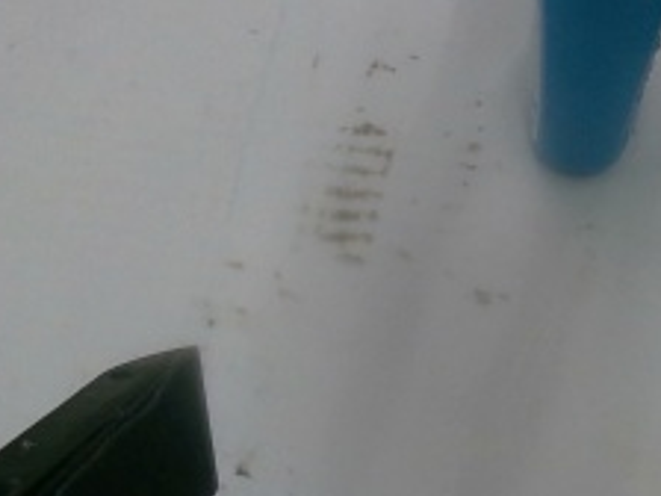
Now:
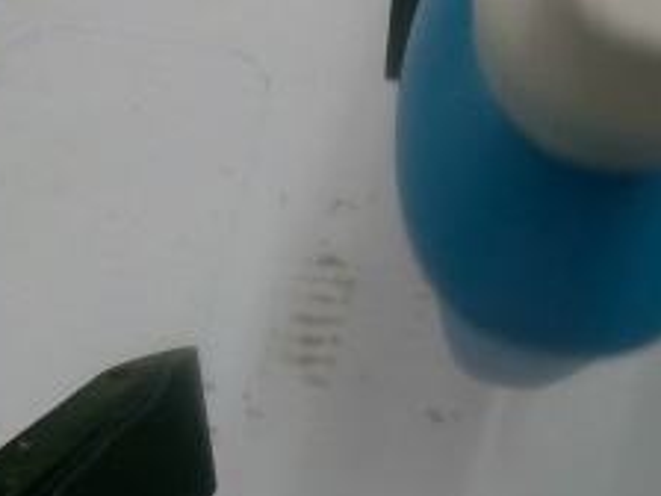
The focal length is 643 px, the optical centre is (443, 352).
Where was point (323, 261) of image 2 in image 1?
[359, 129]
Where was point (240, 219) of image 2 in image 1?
[269, 85]
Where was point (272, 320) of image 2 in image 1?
[305, 194]
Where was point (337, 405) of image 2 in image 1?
[375, 286]
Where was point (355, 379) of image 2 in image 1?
[394, 257]
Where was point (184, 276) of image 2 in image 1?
[209, 147]
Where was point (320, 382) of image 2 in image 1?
[356, 260]
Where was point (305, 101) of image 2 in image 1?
out of view
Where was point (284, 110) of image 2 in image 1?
out of view
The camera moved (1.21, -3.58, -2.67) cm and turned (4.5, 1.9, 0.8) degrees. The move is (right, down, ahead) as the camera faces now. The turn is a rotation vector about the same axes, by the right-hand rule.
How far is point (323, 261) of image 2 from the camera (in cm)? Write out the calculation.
In image 1: (359, 129)
Lens distortion: small
With the camera's turn undone = (359, 129) rotated by (-4.5, -1.9, -0.8) degrees = (337, 185)
Shift in y = 185 − 261 = -76 px
Pixels from centre = 185 − 352 = -167 px
Depth = (focal length × move down − pixels from centre × move ahead) / shift = (643 × (-3.58) − (-167) × (-2.67)) / (-76) = (-2301.94 − 445.89) / (-76) = -2747.83 / (-76) = 36.2 cm
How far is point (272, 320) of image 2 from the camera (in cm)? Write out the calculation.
In image 1: (305, 194)
Lens distortion: small
With the camera's turn undone = (305, 194) rotated by (-4.5, -1.9, -0.8) degrees = (283, 248)
Shift in y = 248 − 320 = -72 px
Pixels from centre = 248 − 352 = -104 px
Depth = (focal length × move down − pixels from centre × move ahead) / shift = (643 × (-3.58) − (-104) × (-2.67)) / (-72) = (-2301.94 − 277.68) / (-72) = -2579.62 / (-72) = 35.8 cm
